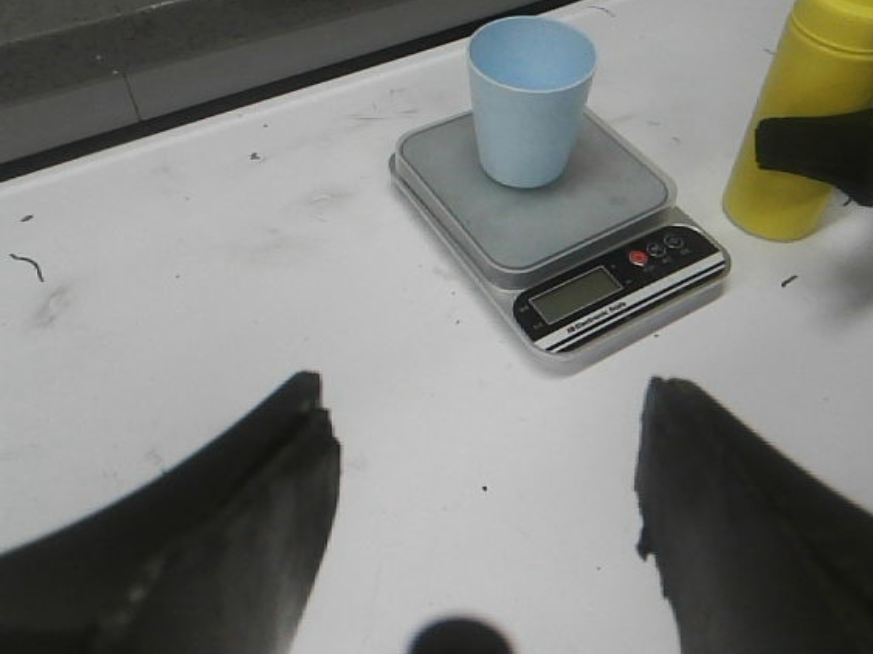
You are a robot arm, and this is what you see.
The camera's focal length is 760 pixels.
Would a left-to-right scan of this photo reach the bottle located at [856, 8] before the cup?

no

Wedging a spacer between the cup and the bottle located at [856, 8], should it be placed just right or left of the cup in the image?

right

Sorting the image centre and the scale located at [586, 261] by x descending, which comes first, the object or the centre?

the object

